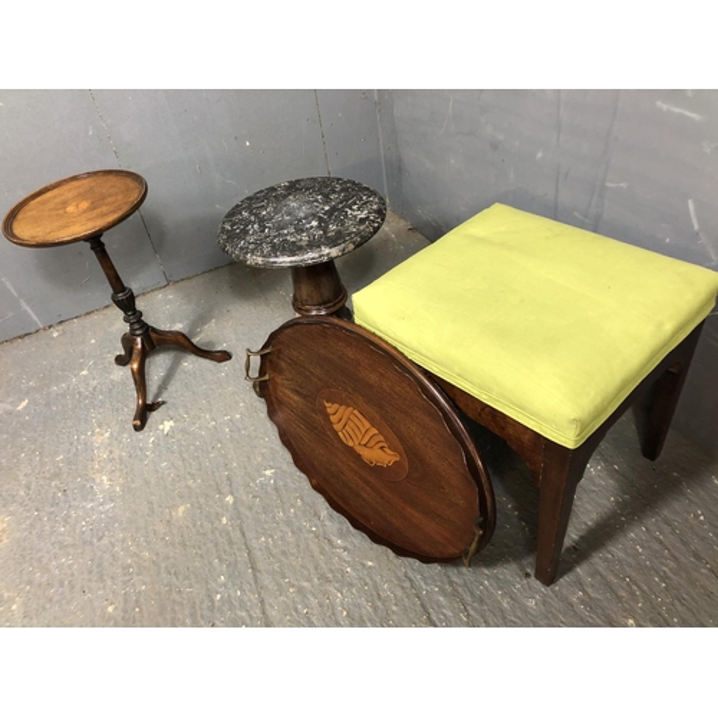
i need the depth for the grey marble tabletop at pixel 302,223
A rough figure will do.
About 5 ft
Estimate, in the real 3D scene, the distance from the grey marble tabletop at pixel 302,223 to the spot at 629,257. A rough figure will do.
About 2 ft
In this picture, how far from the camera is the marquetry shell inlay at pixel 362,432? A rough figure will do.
About 4 ft
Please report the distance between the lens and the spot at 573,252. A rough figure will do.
About 4 ft
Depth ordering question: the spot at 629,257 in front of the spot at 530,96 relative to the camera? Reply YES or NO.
YES
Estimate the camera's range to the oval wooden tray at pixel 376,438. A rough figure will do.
About 4 ft
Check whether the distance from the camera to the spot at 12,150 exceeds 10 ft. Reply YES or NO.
NO
